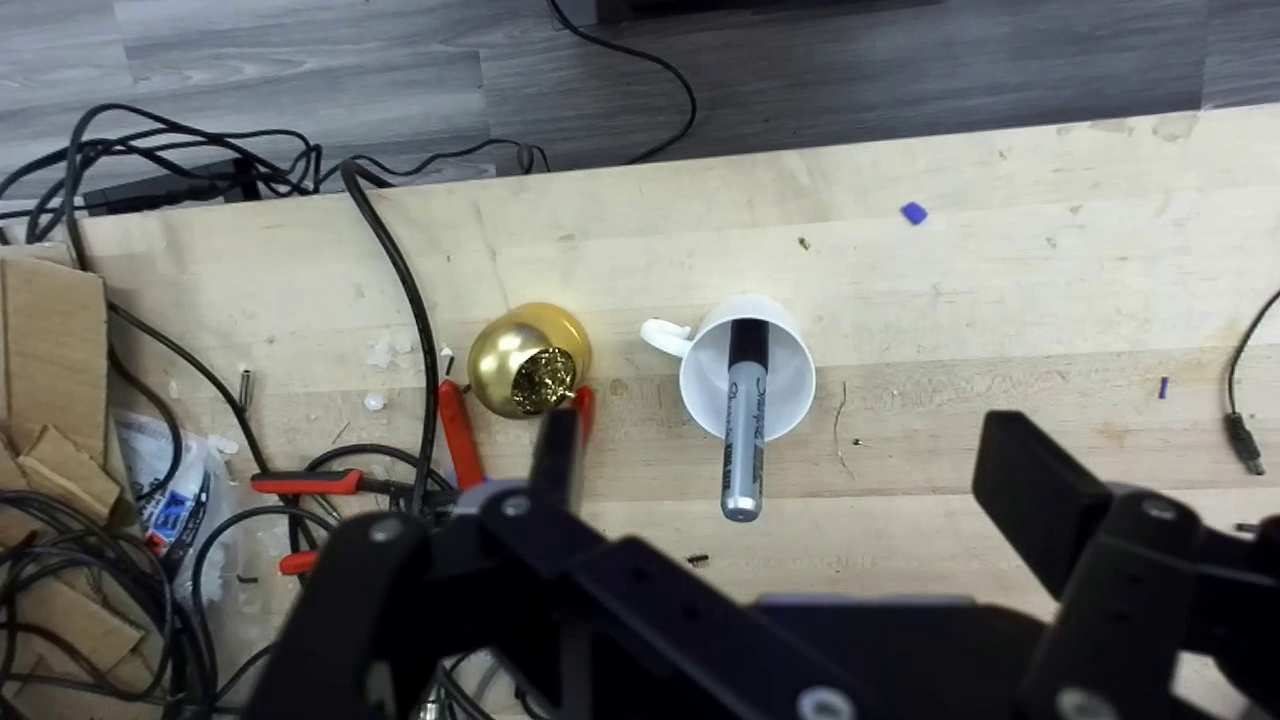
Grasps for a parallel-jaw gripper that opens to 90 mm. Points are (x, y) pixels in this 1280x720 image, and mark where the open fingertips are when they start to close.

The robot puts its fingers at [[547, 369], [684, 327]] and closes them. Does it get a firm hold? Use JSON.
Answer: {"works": false, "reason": "finger_hits_object"}

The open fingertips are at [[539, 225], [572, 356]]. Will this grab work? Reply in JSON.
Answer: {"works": false, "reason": "finger_hits_object"}

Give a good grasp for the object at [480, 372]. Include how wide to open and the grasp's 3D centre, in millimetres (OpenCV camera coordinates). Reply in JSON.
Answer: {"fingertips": [[480, 310], [574, 409]], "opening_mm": 85, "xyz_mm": [-73, -1, 457]}

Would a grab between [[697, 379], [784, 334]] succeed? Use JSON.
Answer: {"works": false, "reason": "too_narrow"}

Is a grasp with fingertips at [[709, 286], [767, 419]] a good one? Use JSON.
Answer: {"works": false, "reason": "finger_hits_object"}

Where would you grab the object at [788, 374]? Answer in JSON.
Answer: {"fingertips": [[683, 418], [812, 326]]}

